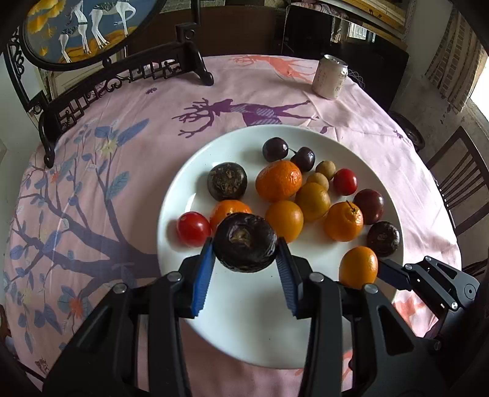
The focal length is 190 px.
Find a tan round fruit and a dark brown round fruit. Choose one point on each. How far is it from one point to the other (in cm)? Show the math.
Tan round fruit: pixel (313, 200), depth ~ 16.6 cm
Dark brown round fruit: pixel (226, 180), depth ~ 17.6 cm
Gap across the image ~ 8.3 cm
Depth gap = 17.6 - 16.6 = 1.0 cm
Distance = sqrt(gap across the image**2 + depth gap**2) = sqrt(8.3**2 + 1.0**2) = 8.4 cm
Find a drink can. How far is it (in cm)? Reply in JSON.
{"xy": [332, 72], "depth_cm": 28.3}
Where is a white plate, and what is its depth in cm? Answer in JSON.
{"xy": [245, 317], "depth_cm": 13.5}
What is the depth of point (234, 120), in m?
0.262
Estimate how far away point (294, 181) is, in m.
0.167
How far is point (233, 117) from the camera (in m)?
0.264
